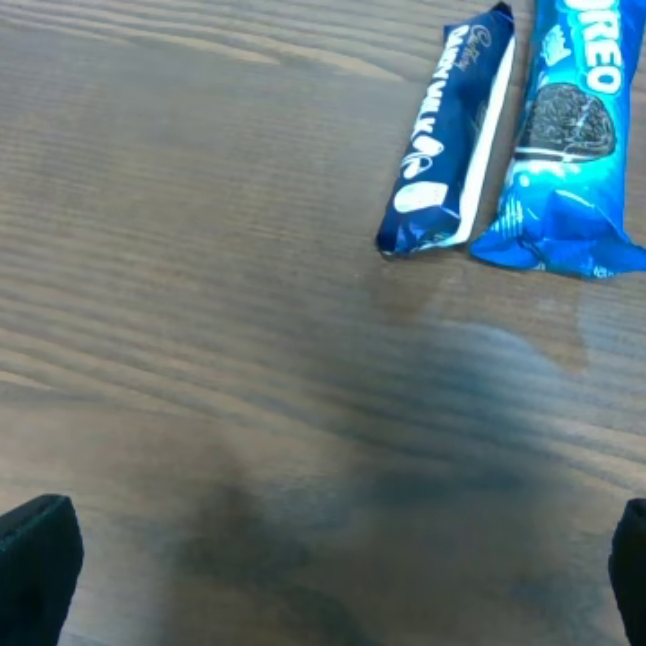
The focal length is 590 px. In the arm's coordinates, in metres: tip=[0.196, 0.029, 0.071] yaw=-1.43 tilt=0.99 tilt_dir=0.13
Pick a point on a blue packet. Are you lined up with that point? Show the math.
Blue packet: at (431, 212)
Going straight down, the gripper lands at: (331, 589)
Gap right in the image ~ 0.033 m
Gap up in the image ~ 0.121 m
Image right, in the arm's axes = (cos(yaw), sin(yaw)) = (cos(-1.43), sin(-1.43)) = (0.140, -0.990)
Image up, in the arm's axes = (-sin(yaw), cos(yaw)) = (0.990, 0.140)
Move = gap right * image right + gap up * image up = 0.033 * (0.140, -0.990) + 0.121 * (0.990, 0.140) = (0.124, -0.016) m
New position = tip + move = (0.196, 0.029) + (0.124, -0.016) = (0.320, 0.013) m
Distance to move = sqrt(0.124**2 + (-0.016)**2) = 0.125 m
Lined up (within 0.02 m)? 0.125 >= 0.02, so no
